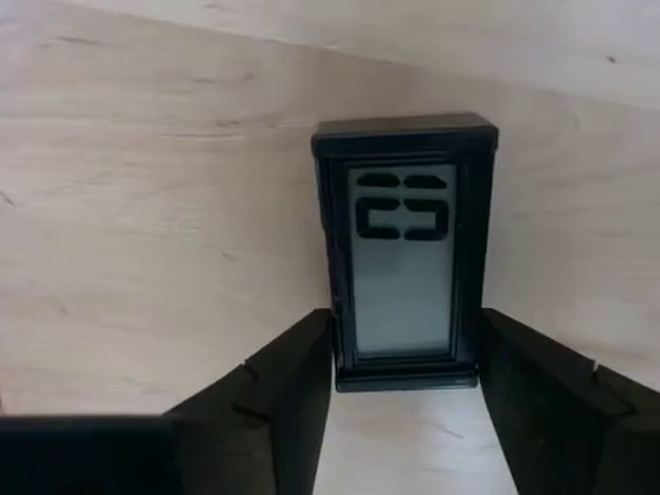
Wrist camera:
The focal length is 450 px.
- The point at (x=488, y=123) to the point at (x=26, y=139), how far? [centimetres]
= 10.2
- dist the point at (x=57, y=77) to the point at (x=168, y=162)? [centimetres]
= 2.8
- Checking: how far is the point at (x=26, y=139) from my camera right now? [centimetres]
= 10.6
